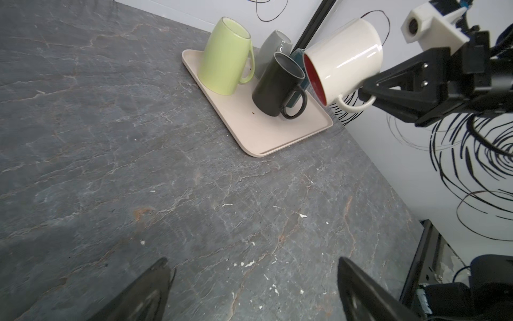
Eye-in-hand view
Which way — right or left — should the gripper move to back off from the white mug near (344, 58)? Left.
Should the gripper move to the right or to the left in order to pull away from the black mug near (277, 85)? Left.
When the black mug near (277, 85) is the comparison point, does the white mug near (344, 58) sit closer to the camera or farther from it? Closer.
